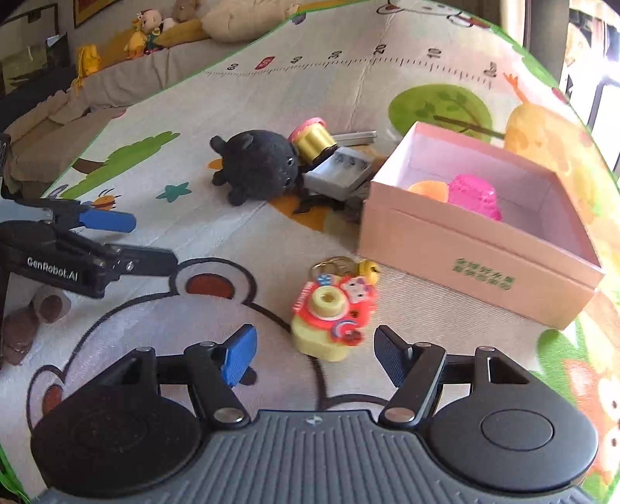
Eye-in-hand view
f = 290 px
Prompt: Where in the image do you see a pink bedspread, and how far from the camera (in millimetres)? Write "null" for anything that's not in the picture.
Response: null

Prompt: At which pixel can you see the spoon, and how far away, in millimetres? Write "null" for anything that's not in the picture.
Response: null

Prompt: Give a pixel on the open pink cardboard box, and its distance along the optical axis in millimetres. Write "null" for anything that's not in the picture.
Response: (477,247), 175 millimeters

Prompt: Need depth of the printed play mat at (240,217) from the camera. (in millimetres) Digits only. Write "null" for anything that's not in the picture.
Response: 273

